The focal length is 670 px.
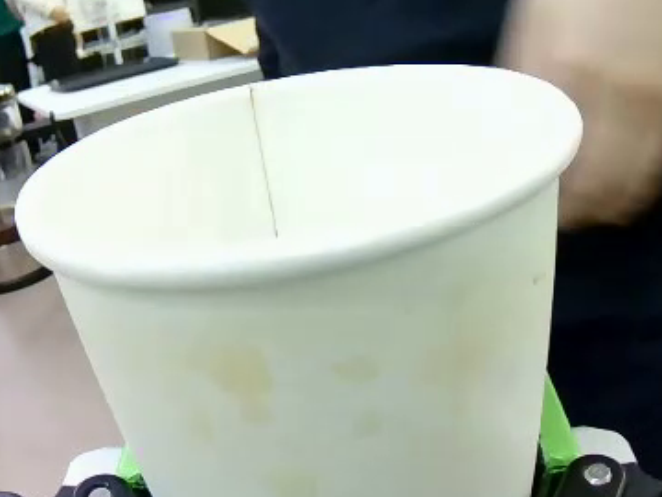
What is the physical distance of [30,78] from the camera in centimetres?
425.3

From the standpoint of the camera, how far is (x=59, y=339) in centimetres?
45.2

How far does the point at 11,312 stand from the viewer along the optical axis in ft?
1.653

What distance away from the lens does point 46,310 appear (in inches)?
19.59

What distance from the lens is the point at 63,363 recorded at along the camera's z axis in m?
0.422

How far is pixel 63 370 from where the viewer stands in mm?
413

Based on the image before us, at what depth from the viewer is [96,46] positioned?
16.376ft

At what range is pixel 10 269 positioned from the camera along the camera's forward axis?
1.793 ft
